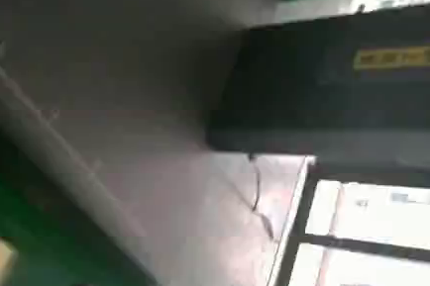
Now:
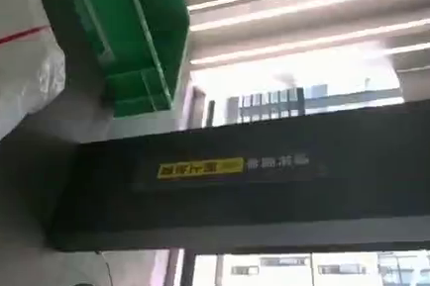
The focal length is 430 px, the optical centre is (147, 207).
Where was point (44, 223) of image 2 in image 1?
[205, 116]
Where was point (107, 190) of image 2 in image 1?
[280, 85]
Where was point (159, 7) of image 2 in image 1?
out of view
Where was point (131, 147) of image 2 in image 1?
[311, 36]
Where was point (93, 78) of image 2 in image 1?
out of view
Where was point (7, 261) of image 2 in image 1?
[169, 153]
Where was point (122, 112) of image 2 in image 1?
out of view
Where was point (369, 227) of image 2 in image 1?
out of view
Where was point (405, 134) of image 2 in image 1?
out of view
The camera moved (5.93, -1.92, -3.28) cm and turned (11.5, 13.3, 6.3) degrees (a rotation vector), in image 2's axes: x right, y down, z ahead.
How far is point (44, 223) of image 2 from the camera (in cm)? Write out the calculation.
In image 1: (205, 116)
Lens distortion: small
Without the rotation = (205, 116) rotated by (-11.5, -13.3, -6.3) degrees = (99, 204)
Parallax in x = 99 - 44 = 55 px
Pixels from centre = 99 - 147 = -48 px
Depth = (focal length × move right - pixels from centre × move ahead) / parallax = (430 × 5.93 - (-48) × (-3.28)) / 55 = (2549.9 - 157.44) / 55 = 2392.46 / 55 = 43.5 cm
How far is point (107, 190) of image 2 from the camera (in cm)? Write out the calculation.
In image 1: (280, 85)
Lens distortion: small
Without the rotation = (280, 85) rotated by (-11.5, -13.3, -6.3) degrees = (165, 170)
Parallax in x = 165 - 107 = 58 px
Pixels from centre = 165 - 147 = 18 px
Depth = (focal length × move right - pixels from centre × move ahead) / parallax = (430 × 5.93 - 18 × (-3.28)) / 58 = (2549.9 - (-59.04)) / 58 = 2608.94 / 58 = 45.0 cm
